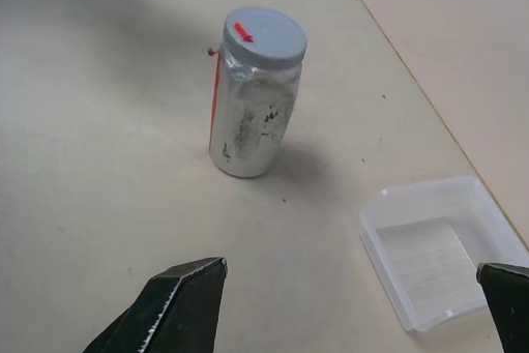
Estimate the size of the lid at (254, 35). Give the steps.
Real size ≈ 4.9 cm
Endpoints: (224, 30), (305, 46)
Size in pixels = √((305 − 224)² + (46 − 30)²) = 83 px
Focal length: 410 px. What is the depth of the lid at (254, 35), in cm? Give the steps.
Distance = focal length × real size ÷ size in pixels = 410 × 4.9 ÷ 83 = 24.2 cm
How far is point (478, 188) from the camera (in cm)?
37.5
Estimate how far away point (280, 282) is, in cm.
28.4
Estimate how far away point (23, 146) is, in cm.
27.8
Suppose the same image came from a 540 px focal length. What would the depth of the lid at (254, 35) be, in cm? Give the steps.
Distance = focal length × real size ÷ size in pixels = 540 × 4.9 ÷ 83 = 31.9 cm
